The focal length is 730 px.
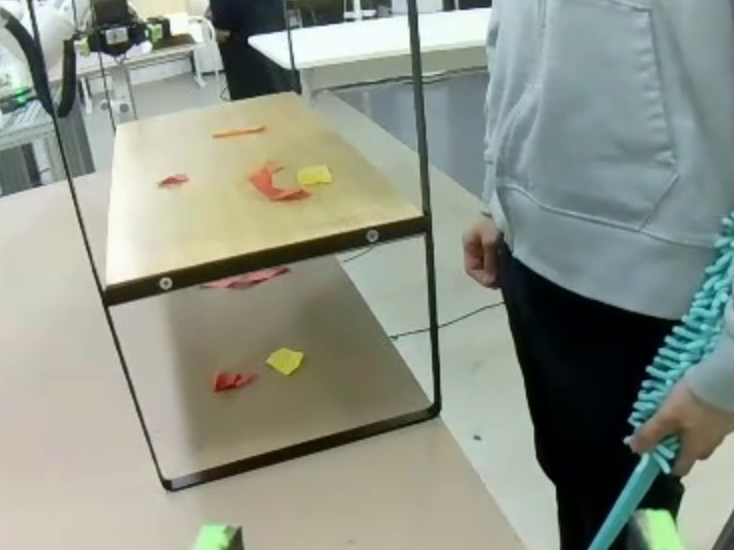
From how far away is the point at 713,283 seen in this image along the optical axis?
1.766ft

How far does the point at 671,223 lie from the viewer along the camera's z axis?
0.558 metres

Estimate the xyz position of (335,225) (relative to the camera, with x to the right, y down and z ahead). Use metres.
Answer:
(-0.019, -0.030, 0.429)

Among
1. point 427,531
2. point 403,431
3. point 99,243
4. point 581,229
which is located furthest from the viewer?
point 99,243

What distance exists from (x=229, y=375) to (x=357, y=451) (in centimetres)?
15.4

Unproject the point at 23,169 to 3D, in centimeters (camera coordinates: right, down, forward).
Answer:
(-133.5, -42.6, 261.5)

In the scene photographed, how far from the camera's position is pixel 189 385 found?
59.3cm

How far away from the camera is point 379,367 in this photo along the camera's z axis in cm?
57.0

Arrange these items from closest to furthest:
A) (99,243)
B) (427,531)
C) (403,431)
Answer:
(427,531) < (403,431) < (99,243)

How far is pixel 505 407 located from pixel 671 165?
1137 millimetres

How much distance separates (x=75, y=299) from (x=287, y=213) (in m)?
0.437

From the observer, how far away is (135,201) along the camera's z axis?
0.536m

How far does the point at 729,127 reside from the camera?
0.502m

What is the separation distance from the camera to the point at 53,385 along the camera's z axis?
62.9 cm

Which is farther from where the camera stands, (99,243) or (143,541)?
(99,243)

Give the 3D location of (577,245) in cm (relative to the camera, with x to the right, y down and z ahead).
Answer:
(18.4, -2.8, 62.2)

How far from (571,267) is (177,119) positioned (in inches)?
16.93

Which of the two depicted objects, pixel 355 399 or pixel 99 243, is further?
pixel 99 243

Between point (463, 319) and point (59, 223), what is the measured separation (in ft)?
3.891

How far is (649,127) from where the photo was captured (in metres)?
0.534

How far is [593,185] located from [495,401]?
3.619 feet

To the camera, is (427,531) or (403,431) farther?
(403,431)

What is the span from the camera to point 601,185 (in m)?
0.585
